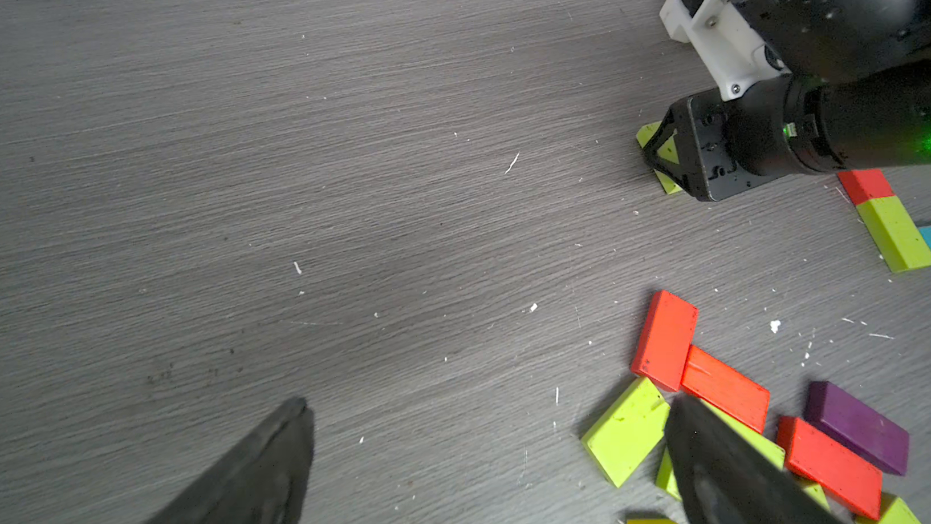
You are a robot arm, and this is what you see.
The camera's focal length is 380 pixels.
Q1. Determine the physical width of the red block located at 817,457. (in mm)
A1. 29 mm

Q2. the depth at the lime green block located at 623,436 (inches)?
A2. 9.6 in

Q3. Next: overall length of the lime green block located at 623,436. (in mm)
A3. 59 mm

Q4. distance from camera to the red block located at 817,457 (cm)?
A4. 24.9 cm

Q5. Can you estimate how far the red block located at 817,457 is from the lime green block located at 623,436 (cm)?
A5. 13.0 cm

